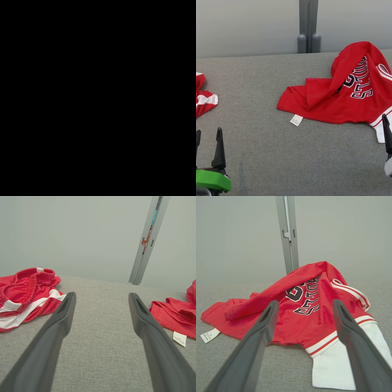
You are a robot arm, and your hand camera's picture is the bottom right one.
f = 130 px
The depth of the white sleeve near (x=333, y=364) is 197 millimeters.
Given the jersey near (x=300, y=320) and the point at (x=364, y=326), the farther one from the lens is the jersey near (x=300, y=320).
The image puts the point at (x=214, y=273) at a depth of 842 millimeters.
From the point at (x=366, y=320) to the jersey near (x=300, y=320) it is 124 millimeters.
The point at (x=295, y=368) has a depth from the camera of 206 millimeters.
The point at (x=224, y=385) has a depth from the camera of 53 millimeters.
